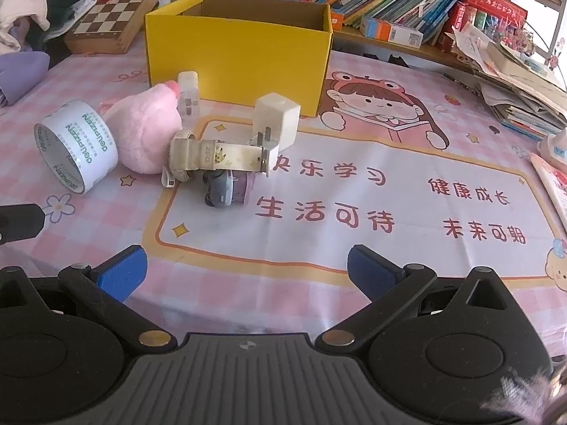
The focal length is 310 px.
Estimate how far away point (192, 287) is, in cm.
22.1
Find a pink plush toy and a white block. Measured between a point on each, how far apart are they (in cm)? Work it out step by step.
Pink plush toy: pixel (143, 122), depth ~ 26.2 cm
White block: pixel (278, 113), depth ~ 31.6 cm
Offset in the image plane ~ 12.4 cm
Depth offset = 31.6 - 26.2 = 5.4 cm
Distance = sqrt(offset in the image plane**2 + depth offset**2) = sqrt(12.4**2 + 5.4**2) = 13.5 cm
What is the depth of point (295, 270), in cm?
23.7
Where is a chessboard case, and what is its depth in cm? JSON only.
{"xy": [110, 26], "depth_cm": 53.3}
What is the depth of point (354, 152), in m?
0.356
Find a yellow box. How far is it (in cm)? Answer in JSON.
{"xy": [247, 49], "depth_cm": 36.2}
